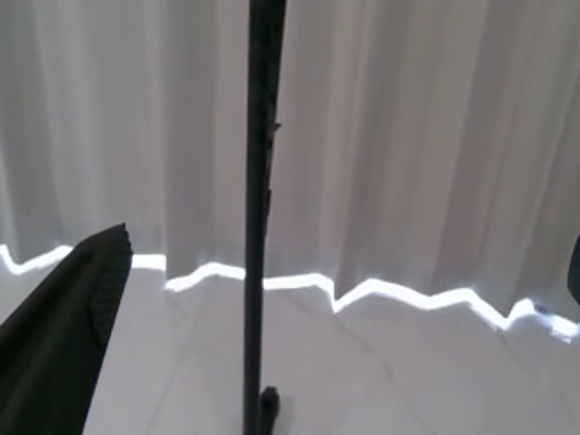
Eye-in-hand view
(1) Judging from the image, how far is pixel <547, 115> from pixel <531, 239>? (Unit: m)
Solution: 0.3
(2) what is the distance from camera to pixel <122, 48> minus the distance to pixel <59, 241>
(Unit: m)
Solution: -0.2
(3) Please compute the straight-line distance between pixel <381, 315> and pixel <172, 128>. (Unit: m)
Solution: 0.7
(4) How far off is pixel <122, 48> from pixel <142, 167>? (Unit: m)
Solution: 0.3
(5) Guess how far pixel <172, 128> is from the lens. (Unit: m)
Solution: 1.3
